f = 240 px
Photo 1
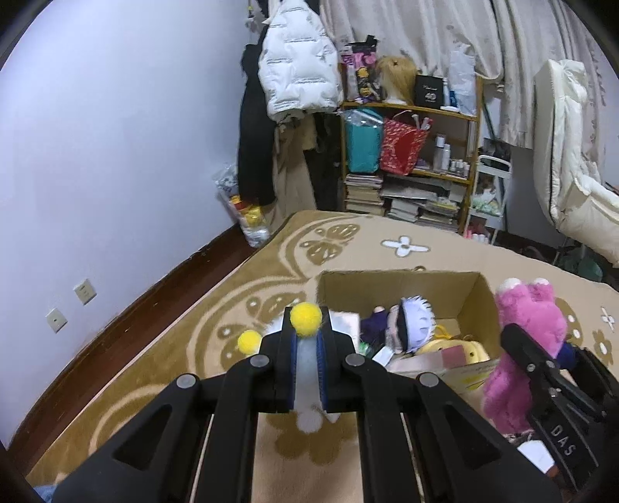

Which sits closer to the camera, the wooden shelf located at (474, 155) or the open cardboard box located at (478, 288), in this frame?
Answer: open cardboard box
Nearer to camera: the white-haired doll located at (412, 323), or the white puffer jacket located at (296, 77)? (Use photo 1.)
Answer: white-haired doll
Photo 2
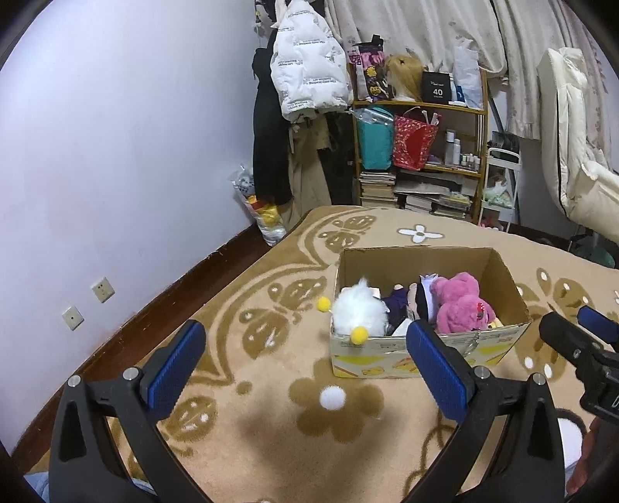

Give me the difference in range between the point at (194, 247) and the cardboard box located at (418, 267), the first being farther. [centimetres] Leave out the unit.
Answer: 82.6
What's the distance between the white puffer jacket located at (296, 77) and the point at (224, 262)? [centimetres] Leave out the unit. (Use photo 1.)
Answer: 104.9
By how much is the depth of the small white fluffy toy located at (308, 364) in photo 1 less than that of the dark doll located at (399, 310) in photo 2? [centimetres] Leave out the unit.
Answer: 22.2
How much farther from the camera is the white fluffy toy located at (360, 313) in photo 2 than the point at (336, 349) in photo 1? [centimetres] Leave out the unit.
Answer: 13.1
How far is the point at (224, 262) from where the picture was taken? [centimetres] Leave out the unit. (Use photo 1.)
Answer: 135.0
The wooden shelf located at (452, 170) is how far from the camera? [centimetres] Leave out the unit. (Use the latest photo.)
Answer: 97.5
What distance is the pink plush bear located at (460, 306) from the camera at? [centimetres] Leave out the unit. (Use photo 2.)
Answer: 22.0
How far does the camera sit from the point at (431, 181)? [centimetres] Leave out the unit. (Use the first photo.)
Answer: 108.3
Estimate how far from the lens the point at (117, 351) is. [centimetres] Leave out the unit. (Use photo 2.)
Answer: 79.3
